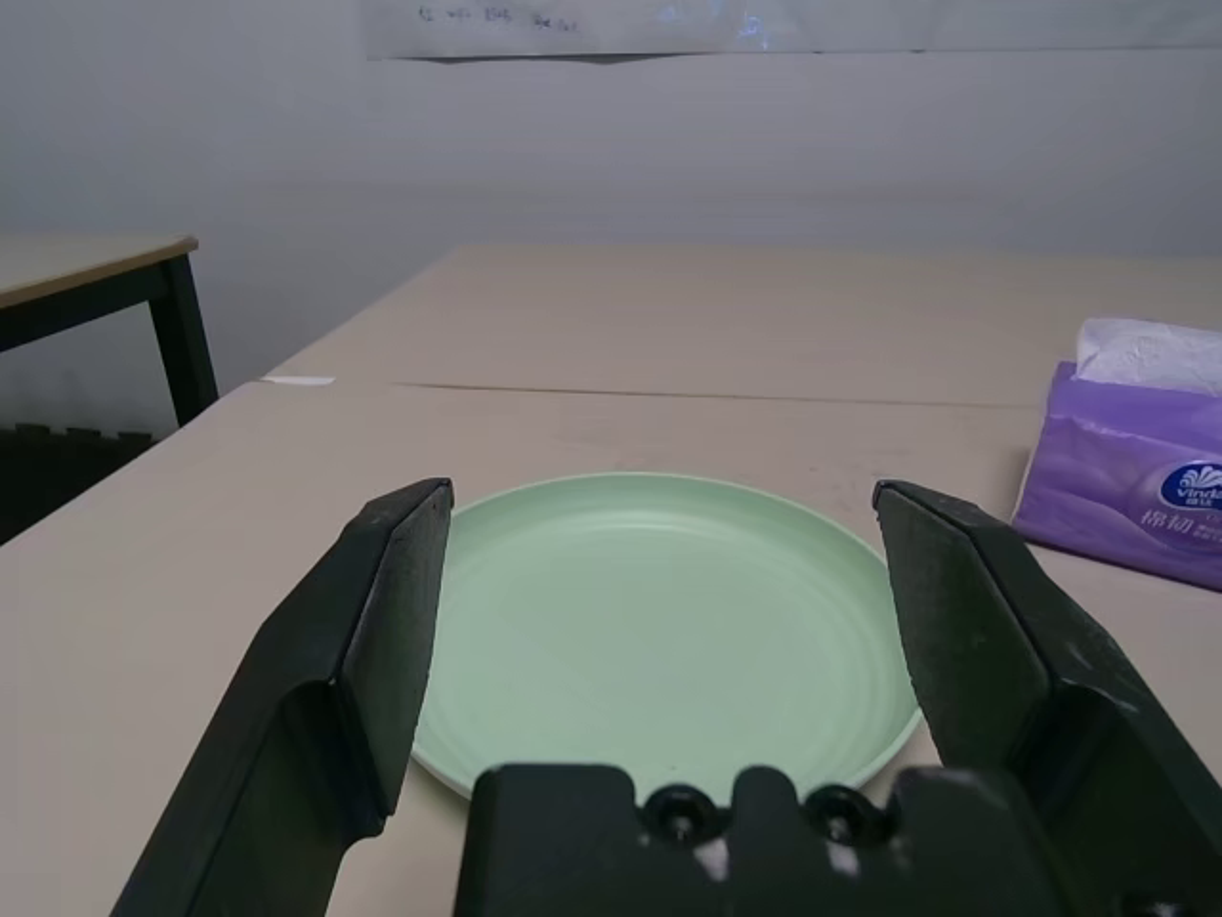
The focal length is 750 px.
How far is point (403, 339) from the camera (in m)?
0.648
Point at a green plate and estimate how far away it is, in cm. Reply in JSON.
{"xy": [669, 629], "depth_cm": 27.8}
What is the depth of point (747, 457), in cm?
42.8
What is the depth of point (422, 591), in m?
0.109
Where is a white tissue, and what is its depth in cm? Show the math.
Pixel: (1127, 352)
Edges: (1147, 387), (1154, 322)
Size in pixels = √((1154 - 1147)² + (387 - 322)²) = 65 px
Real size ≈ 3.0 cm
Distance = focal length × real size / size in pixels = 750 × 3.0 / 65 = 34.6 cm
